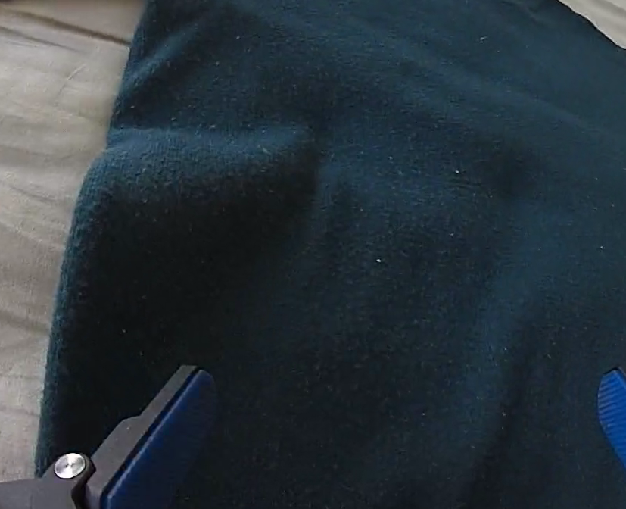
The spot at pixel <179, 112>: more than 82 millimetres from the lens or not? Yes
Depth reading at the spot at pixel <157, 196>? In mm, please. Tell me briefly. Depth: 144 millimetres.
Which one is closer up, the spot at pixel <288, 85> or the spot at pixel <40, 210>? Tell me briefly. I'd say the spot at pixel <40, 210>.
